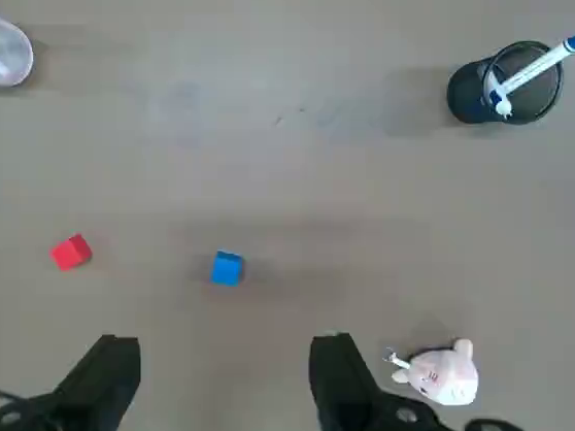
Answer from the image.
the blue block near (228, 264) - width - 0.038 m.
depth of the red block near (72, 253) - 0.533 m.
camera-to-blue block near (228, 264) distance - 0.540 m.
